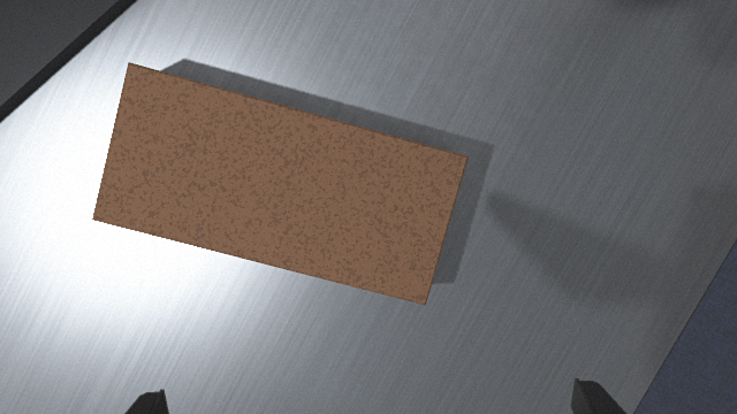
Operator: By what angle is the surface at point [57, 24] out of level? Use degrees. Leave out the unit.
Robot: 0
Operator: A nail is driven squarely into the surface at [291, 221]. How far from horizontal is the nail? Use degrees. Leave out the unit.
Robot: 90
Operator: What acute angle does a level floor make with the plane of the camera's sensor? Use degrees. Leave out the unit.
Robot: 7
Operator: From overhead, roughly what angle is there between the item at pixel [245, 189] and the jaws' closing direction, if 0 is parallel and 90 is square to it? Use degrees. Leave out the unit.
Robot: 17
